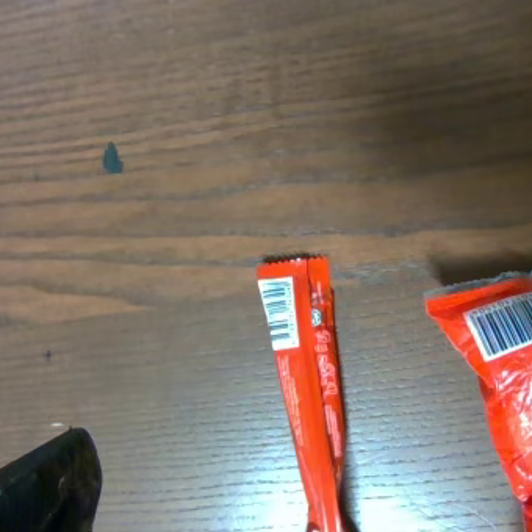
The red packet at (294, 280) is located six inches from the end effector's fingertips.
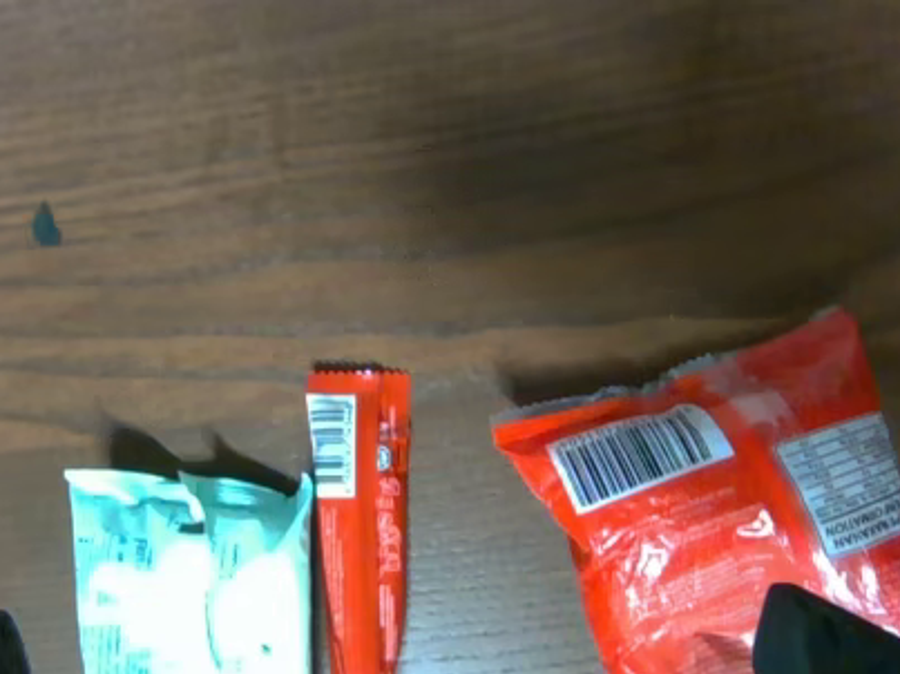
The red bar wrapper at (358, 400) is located five inches from the end effector's fingertips.
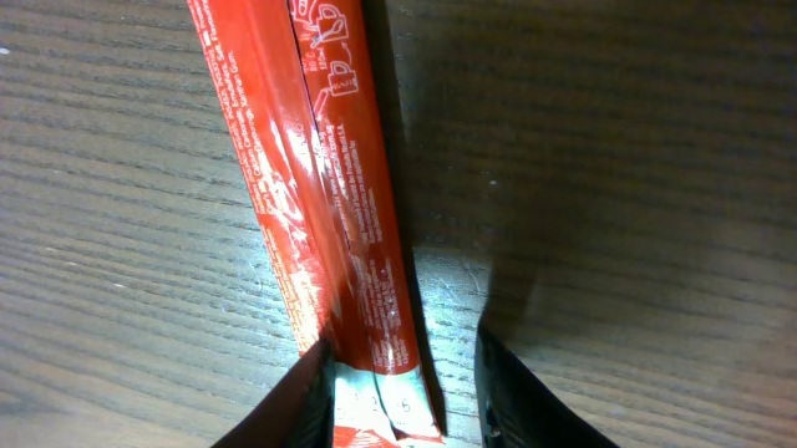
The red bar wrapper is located three inches from the end effector's fingertips.
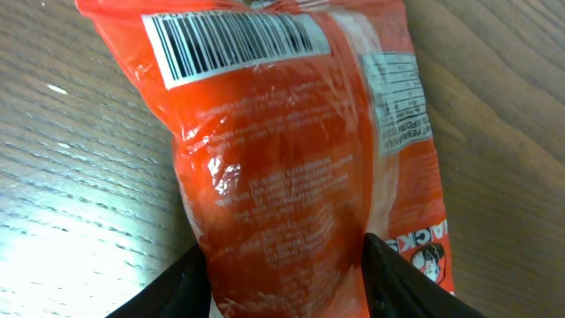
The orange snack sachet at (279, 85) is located two inches from the end effector's fingertips.
